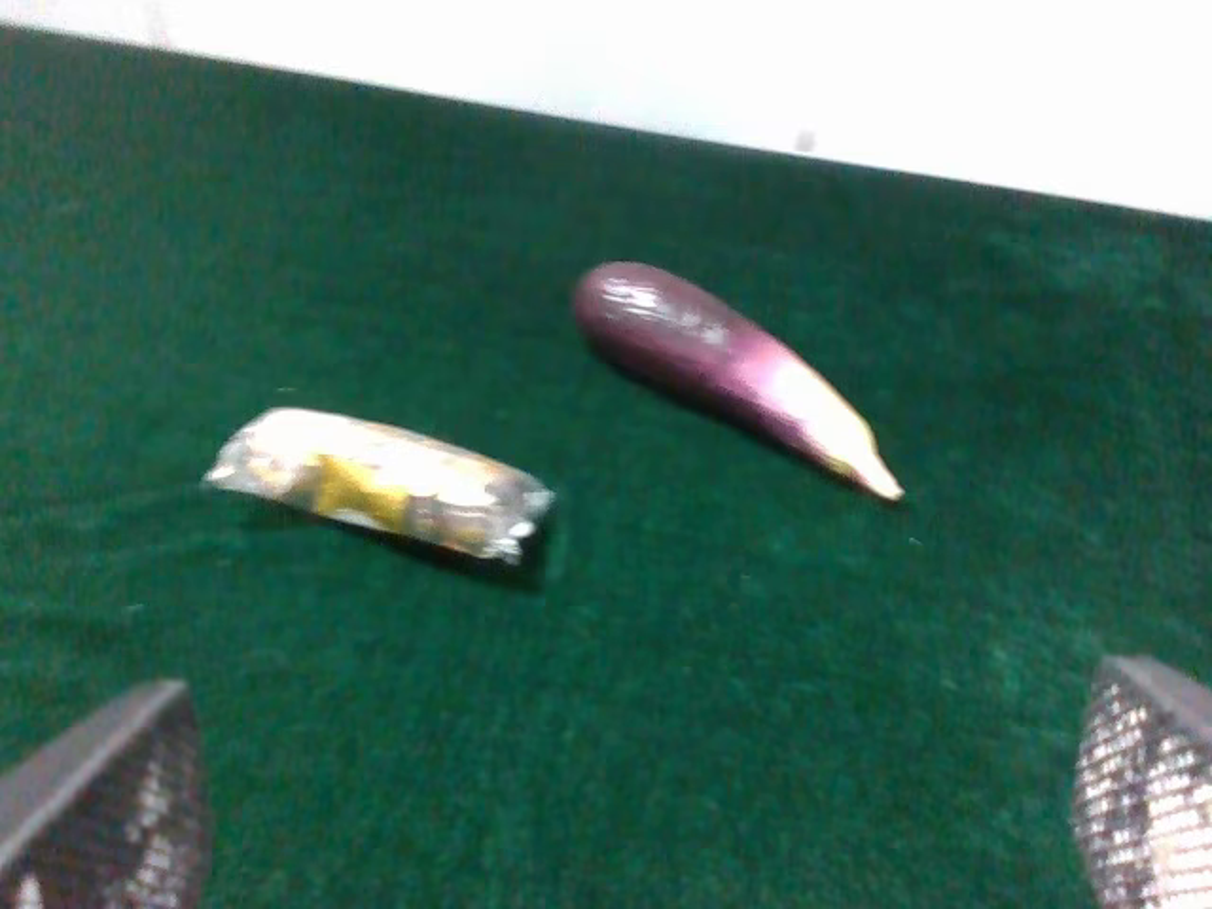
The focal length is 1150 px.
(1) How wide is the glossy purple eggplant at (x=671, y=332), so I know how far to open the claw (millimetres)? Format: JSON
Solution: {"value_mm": 38}
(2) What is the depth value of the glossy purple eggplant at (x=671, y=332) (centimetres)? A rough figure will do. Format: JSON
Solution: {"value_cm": 51}
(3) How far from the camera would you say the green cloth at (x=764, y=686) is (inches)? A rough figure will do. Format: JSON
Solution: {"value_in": 17}
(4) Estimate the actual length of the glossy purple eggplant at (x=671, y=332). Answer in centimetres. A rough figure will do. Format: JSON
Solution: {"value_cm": 15}
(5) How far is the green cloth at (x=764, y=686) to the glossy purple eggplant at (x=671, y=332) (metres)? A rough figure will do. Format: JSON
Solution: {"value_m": 0.16}
